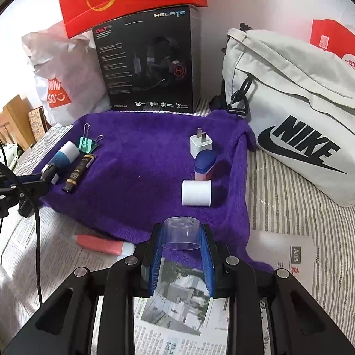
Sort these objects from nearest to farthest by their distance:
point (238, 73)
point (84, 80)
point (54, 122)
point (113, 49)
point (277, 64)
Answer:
point (277, 64) < point (238, 73) < point (113, 49) < point (84, 80) < point (54, 122)

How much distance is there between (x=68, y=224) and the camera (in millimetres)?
191

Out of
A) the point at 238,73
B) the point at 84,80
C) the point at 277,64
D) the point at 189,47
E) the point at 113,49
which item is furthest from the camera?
the point at 84,80

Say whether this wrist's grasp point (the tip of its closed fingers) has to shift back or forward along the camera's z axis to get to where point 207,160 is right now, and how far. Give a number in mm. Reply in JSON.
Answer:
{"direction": "forward", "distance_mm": 66}

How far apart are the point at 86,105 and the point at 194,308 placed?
0.443 m

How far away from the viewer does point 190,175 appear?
0.733 ft

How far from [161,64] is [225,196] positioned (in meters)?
0.267

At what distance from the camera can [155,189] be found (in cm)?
21.3

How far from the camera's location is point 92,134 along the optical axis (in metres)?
0.309

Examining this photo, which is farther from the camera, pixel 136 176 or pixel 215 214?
pixel 136 176

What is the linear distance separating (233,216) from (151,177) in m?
0.123

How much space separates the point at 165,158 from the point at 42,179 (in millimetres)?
177

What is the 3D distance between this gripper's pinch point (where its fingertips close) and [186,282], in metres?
0.062

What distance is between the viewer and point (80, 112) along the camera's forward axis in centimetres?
34.3

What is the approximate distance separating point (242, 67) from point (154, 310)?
313 millimetres

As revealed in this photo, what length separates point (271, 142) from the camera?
215mm

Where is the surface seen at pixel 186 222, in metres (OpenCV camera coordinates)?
(0.006, 0.030, 0.109)

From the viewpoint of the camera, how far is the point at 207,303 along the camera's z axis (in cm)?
12.5

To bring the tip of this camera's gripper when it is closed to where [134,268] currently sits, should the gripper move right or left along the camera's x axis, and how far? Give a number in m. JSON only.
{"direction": "left", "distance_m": 0.025}

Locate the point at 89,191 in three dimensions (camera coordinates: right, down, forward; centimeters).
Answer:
(-12.8, 2.0, 21.9)

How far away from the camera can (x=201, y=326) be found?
11.0cm

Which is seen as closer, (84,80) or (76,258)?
(76,258)

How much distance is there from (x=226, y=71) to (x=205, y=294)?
0.968 ft

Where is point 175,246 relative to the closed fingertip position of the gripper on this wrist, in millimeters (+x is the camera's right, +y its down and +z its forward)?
(-6, 10, -5)

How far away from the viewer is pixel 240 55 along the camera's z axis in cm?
18.0

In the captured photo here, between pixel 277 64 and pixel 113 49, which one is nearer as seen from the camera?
pixel 277 64

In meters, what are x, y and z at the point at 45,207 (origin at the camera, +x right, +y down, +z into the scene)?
(-0.219, 0.047, 0.211)
